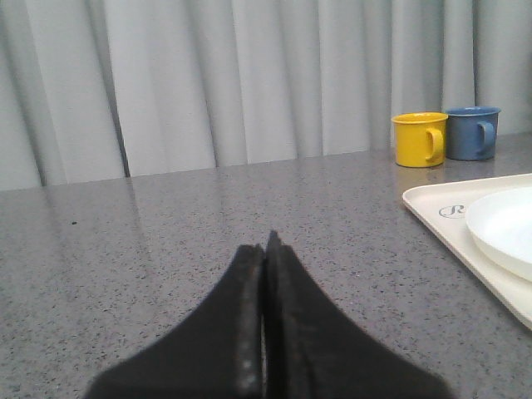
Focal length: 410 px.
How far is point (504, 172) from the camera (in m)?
0.533
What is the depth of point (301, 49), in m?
0.686
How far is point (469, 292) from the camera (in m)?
0.289
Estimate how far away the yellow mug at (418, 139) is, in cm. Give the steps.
Actual size ~ 6.9 cm
Endpoints: (396, 139), (444, 139)
Size in the image = 444 - 396 = 48 px
Distance from the camera = focal length * actual size / size in the image = 410 * 6.9 / 48 = 58.9 cm
